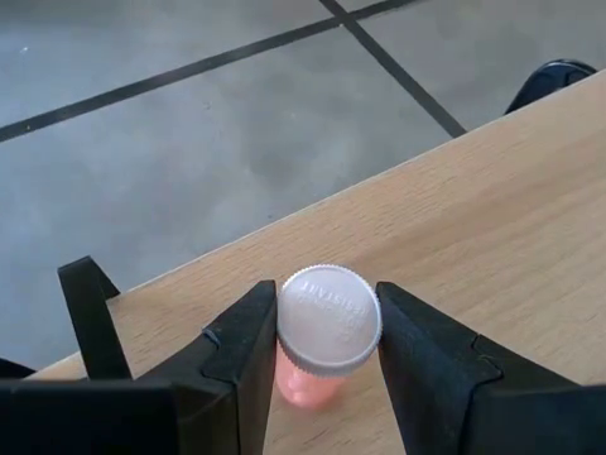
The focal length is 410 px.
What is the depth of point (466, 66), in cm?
172.5
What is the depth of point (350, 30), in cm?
182.5
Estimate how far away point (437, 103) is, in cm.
161.2
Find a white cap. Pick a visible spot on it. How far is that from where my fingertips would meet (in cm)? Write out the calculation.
Where the fingertips would meet: pixel (333, 302), depth ~ 11.0 cm
White cap: pixel (331, 321), depth ~ 9.6 cm
Forward = object depth - fingertip depth = 9.6 - 11.0 = -1.4 cm
Right of the fingertips ~ -0.2 cm
Down from the fingertips ~ 0.2 cm
Total distance = sqrt(forward**2 + right**2 + down**2) = sqrt((-1.4)**2 + (-0.2)**2 + 0.2**2) = 1.4 cm
